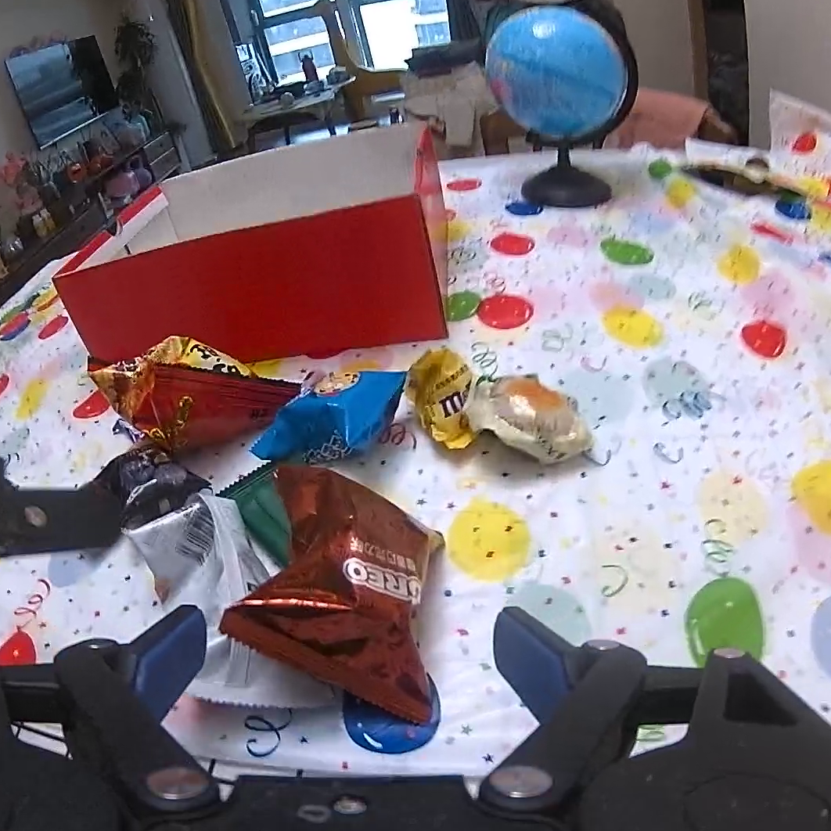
- If someone said the brown Oreo packet located at (x=349, y=580) is nearer the camera than the yellow packet located at (x=443, y=401), would they be right or wrong?
- Right
- Suppose the blue packet located at (x=341, y=416) is moved to where the blue globe now sits. Which way does it go in the image, left or right?
- Right
- With the camera turning leftward, would whatever is at the centre of the current view leave the shot later or earlier than the blue globe?
- Later
- To reach the red-gold bag located at (x=200, y=401) from the image centre, should the gripper move towards or away from the image's right edge?
- Away from
- With two side-by-side cameras at this spot, which would have the smaller pixel offset between views: the brown Oreo packet located at (x=349, y=580) or the blue globe?
- The blue globe
